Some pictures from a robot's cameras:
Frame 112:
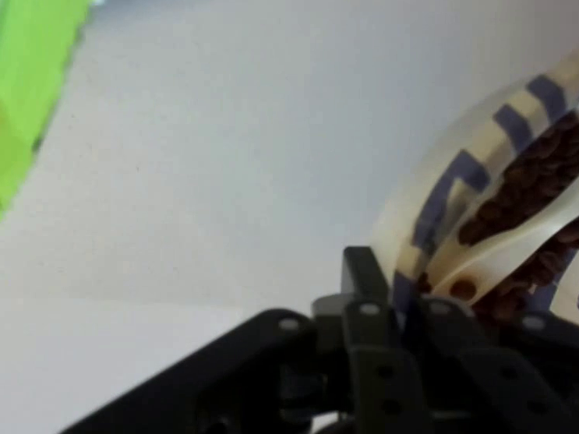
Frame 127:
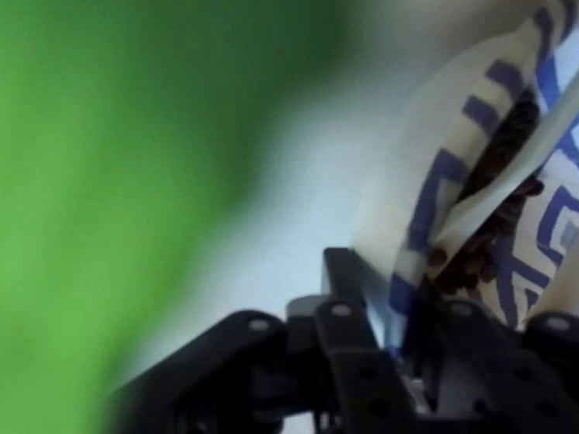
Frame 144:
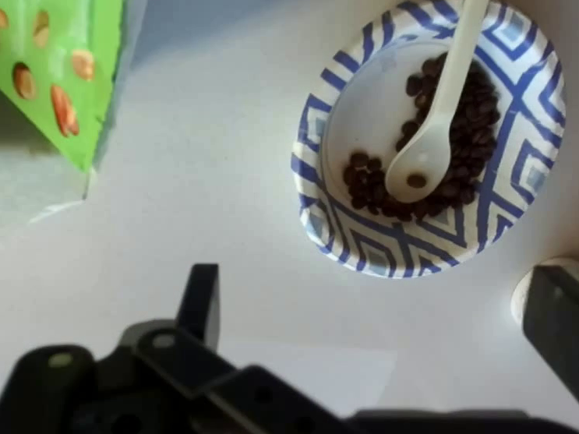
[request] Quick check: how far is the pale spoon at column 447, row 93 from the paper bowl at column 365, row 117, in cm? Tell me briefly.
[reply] That's roughly 4.5 cm.
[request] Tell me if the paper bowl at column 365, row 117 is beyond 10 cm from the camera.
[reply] Yes.
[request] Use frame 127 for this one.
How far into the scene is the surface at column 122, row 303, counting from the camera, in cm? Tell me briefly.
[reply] The surface at column 122, row 303 sits about 17.3 cm away.
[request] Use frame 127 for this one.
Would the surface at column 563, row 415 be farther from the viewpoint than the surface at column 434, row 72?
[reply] No.
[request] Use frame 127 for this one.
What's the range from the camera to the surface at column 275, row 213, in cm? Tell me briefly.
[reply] Estimated at 18.6 cm.
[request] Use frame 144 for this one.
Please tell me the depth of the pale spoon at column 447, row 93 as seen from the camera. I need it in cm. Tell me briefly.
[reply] That's 28.7 cm.
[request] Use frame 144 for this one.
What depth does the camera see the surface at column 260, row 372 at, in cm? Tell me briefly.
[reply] About 9.6 cm from the camera.
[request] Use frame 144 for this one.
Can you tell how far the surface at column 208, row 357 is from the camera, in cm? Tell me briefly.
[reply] Estimated at 10.7 cm.
